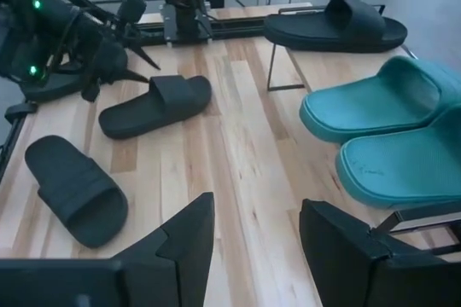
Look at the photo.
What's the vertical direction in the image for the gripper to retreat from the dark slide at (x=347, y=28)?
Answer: Down.
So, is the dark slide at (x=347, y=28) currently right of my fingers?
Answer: Yep.
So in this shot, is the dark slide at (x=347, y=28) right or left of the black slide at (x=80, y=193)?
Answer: Right.
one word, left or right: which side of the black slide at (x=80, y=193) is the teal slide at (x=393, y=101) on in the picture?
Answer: Right.
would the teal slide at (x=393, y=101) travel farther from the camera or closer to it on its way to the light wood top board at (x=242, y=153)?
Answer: Farther.
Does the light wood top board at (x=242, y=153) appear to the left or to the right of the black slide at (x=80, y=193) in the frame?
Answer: Right.
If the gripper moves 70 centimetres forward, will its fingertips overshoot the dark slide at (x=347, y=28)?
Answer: Yep.
